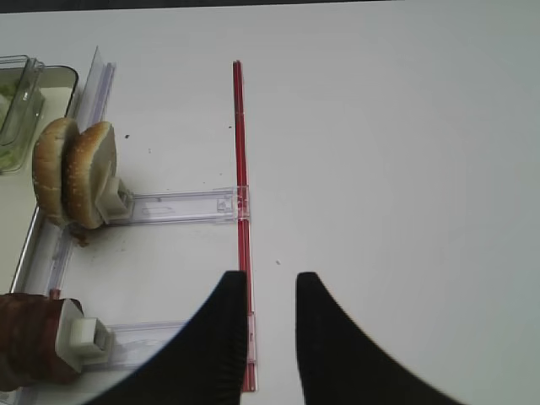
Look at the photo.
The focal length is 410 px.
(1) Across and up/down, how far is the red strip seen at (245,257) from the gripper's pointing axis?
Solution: The gripper should go 0.020 m left and 0.102 m down.
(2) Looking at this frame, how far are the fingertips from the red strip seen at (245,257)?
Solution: It's 0.208 m.
